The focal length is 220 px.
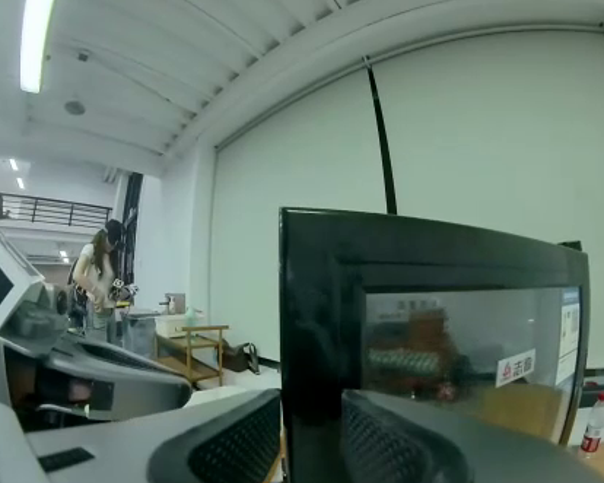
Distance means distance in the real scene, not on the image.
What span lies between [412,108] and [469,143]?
389mm

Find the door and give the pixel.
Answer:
(432, 334)

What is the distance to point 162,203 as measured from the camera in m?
2.614

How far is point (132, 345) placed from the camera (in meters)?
1.401

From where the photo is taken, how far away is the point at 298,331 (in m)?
0.095

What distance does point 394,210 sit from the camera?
1.105 m

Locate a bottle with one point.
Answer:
(597, 422)

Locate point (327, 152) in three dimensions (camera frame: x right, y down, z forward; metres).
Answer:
(0.159, -0.578, 1.397)

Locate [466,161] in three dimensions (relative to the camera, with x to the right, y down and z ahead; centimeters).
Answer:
(78.5, -41.9, 90.7)

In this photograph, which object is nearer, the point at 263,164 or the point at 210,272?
the point at 263,164

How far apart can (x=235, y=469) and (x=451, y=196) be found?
119.7 cm

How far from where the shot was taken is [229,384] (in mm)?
1306

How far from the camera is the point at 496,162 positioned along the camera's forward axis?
2.671ft

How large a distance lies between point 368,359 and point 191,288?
216.4cm

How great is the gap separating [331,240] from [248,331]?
175.9cm

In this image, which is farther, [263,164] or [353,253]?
[263,164]

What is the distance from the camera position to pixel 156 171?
8.768ft

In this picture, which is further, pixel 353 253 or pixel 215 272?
pixel 215 272

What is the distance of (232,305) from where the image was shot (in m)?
1.796
